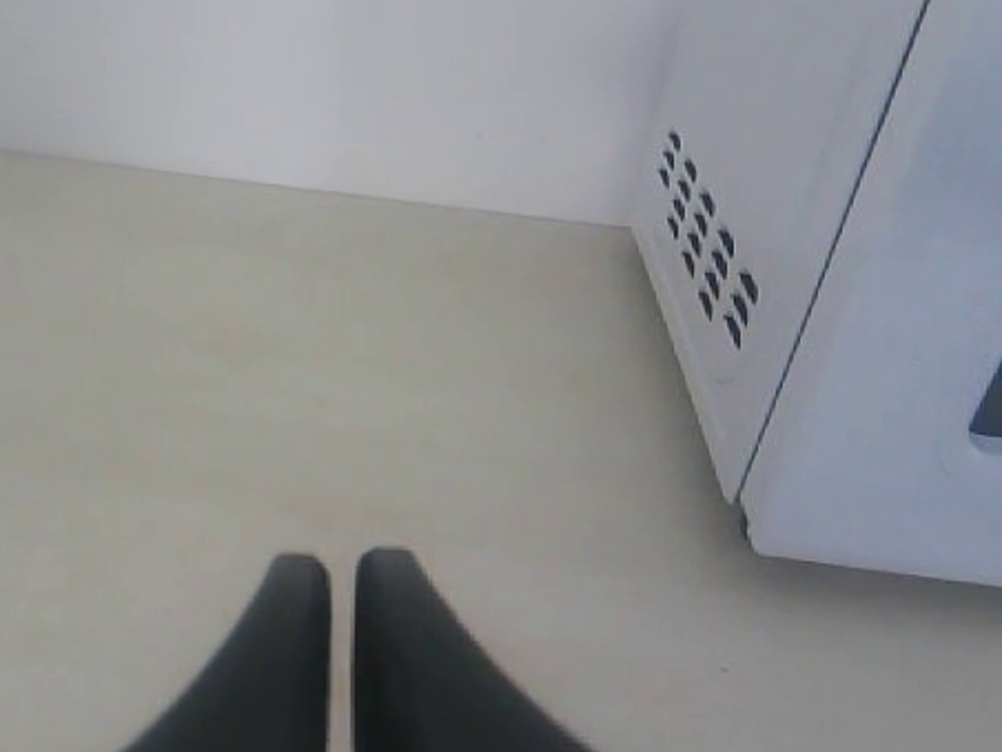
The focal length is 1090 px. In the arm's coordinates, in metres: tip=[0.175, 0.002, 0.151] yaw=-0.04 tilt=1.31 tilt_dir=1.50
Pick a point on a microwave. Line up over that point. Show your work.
Microwave: pixel (845, 207)
Where the gripper would land: below the image
Gap right in the image ≈ 0.171 m
Gap up in the image ≈ 0.252 m
Image right, in the arm's axes = (cos(yaw), sin(yaw)) = (cos(-0.04), sin(-0.04)) = (0.999, -0.040)
Image up, in the arm's axes = (-sin(yaw), cos(yaw)) = (0.040, 0.999)
Move = gap right × image right + gap up × image up = 0.171 × (0.999, -0.040) + 0.252 × (0.040, 0.999) = (0.181, 0.245) m
Goal = tip + move = (0.175, 0.002) + (0.181, 0.245) = (0.356, 0.247) m
Length of the move = √(0.181² + 0.245²) = 0.305 m
Lined up before the move (within 0.02 m)? 0.305 ≥ 0.02, so no
